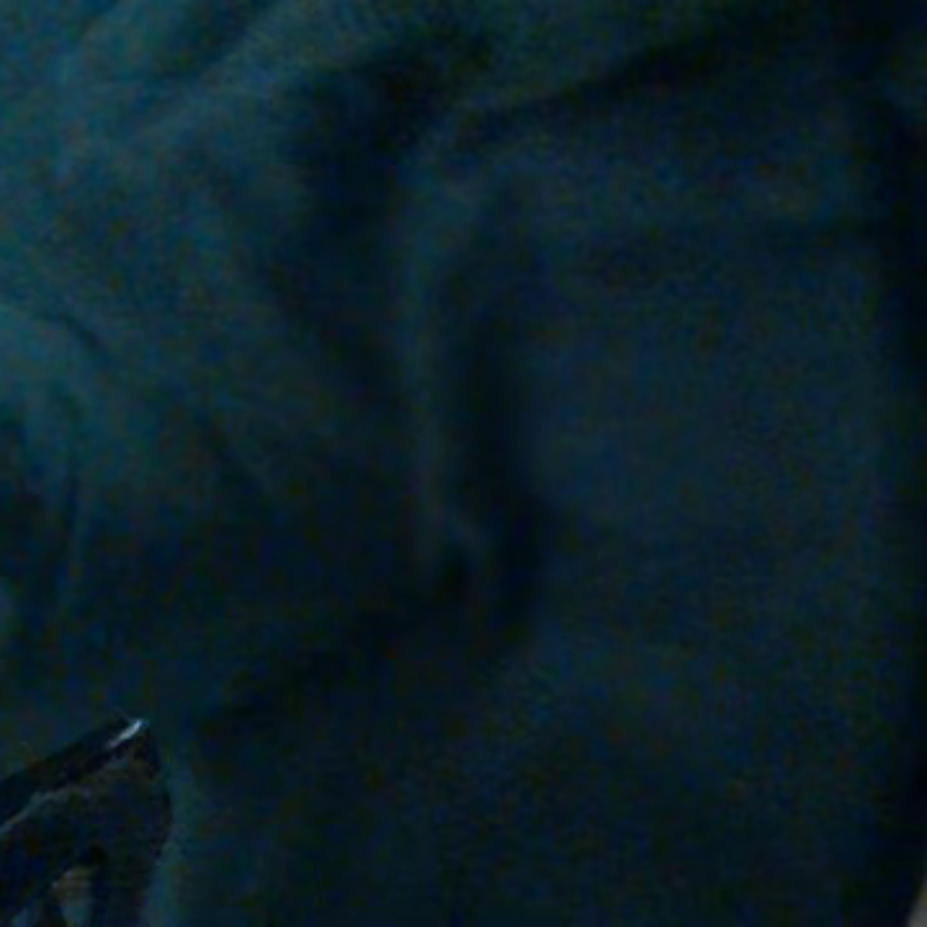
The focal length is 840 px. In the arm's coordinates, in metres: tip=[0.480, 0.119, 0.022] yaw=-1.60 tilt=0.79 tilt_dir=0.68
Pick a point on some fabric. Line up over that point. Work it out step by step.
Fabric: pixel (382, 372)
Going straight down, the gripper lands at: (666, 729)
Error right in the picture ≈ -0.053 m
Error up in the picture ≈ 0.058 m
Picture right, in the arm's axes = (cos(yaw), sin(yaw)) = (cos(-1.60), sin(-1.60)) = (-0.029, -1.000)
Picture up, in the arm's axes = (-sin(yaw), cos(yaw)) = (1.000, -0.029)
Move = error right × picture right + error up × picture up = -0.053 × (-0.029, -1.000) + 0.058 × (1.000, -0.029) = (0.060, 0.051) m
New position = tip + move = (0.480, 0.119) + (0.060, 0.051) = (0.540, 0.170) m
Length of the move = √(0.060² + 0.051²) = 0.079 m
Lined up before moving (within 0.02 m)? 0.079 ≥ 0.02, so no
